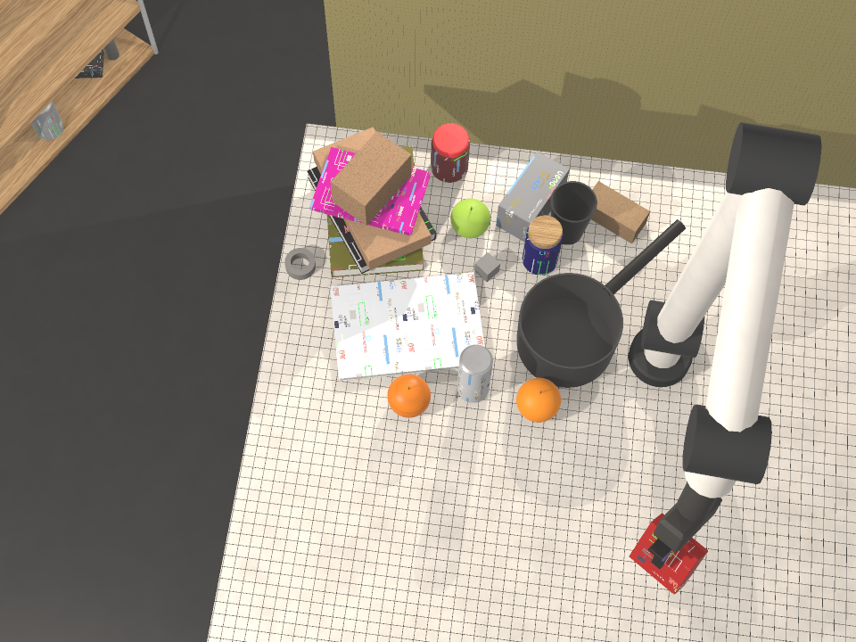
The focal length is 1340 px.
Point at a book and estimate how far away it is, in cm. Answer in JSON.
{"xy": [405, 325], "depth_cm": 226.9}
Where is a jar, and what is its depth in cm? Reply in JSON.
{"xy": [449, 152], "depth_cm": 229.9}
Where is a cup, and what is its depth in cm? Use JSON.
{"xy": [572, 208], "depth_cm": 233.7}
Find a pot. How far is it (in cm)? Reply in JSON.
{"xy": [578, 320], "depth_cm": 228.6}
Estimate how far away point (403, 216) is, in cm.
225.7
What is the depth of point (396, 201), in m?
2.268
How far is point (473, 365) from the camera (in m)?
2.113
